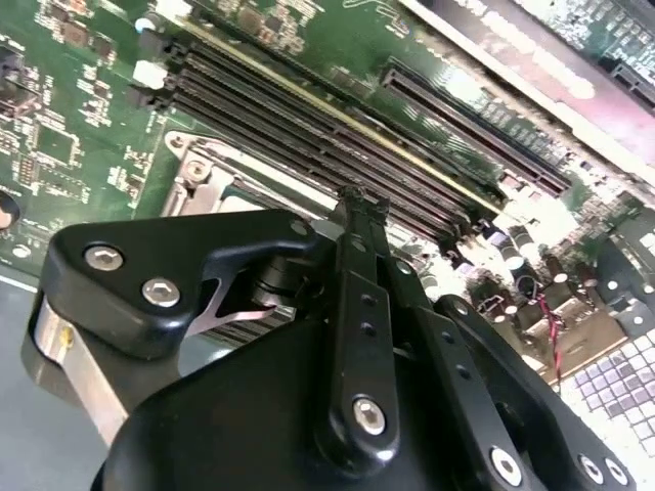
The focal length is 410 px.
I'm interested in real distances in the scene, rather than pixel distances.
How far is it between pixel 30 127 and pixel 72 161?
0.019 metres

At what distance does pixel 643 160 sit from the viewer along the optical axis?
0.296 feet

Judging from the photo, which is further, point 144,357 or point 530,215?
point 530,215

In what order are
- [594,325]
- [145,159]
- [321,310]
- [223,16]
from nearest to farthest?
[321,310] → [223,16] → [145,159] → [594,325]

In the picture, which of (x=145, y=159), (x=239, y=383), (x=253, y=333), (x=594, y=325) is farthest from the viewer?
(x=253, y=333)

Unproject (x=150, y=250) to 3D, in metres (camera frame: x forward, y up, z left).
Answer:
(0.080, -0.001, 0.034)

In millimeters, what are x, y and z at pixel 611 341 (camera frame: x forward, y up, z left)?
(184, -45, -131)

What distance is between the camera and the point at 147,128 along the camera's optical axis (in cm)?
16.5

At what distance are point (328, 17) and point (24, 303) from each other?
0.206 meters

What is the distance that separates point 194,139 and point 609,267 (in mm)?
202

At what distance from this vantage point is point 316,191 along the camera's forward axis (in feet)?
0.587

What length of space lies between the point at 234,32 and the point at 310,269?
9.1 cm

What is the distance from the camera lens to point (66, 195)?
7.37 inches

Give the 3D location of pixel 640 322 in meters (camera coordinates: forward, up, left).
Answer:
(0.179, -0.035, -0.140)

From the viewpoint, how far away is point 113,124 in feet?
0.540

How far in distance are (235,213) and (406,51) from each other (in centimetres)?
8.8

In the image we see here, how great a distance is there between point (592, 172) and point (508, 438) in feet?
0.471

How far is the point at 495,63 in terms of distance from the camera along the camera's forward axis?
8.0cm

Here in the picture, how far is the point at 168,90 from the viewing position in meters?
0.146

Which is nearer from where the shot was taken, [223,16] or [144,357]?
[144,357]

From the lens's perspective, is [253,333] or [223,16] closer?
[223,16]

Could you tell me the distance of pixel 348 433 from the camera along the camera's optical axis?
0.191 ft

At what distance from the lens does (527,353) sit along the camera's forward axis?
0.204m
